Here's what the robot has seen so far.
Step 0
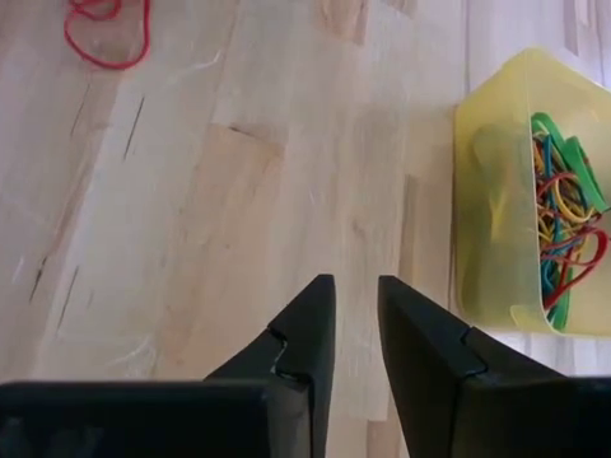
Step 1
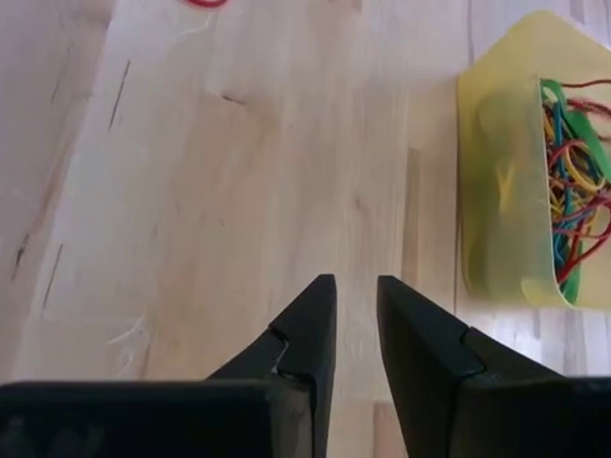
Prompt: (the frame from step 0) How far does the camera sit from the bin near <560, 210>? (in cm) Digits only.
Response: 26.0

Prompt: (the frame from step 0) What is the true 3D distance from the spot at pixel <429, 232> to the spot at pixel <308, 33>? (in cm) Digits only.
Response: 15.1

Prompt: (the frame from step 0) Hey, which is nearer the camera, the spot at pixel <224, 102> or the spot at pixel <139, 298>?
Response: spot at pixel <139, 298>

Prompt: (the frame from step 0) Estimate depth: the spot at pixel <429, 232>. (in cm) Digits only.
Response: 27.8

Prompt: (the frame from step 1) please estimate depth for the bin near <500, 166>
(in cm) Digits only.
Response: 24.7

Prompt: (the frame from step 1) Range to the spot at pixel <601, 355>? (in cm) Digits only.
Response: 32.1

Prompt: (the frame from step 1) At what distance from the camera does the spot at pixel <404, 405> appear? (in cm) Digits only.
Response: 8.5

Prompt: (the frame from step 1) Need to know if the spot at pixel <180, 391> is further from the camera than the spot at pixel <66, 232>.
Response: No

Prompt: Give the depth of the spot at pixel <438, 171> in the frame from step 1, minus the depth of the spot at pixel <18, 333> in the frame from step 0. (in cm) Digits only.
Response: 10.6

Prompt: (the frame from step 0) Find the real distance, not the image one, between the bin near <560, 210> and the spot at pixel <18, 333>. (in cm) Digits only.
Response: 29.8

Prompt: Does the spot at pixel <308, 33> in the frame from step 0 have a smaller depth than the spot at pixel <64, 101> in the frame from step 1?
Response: No

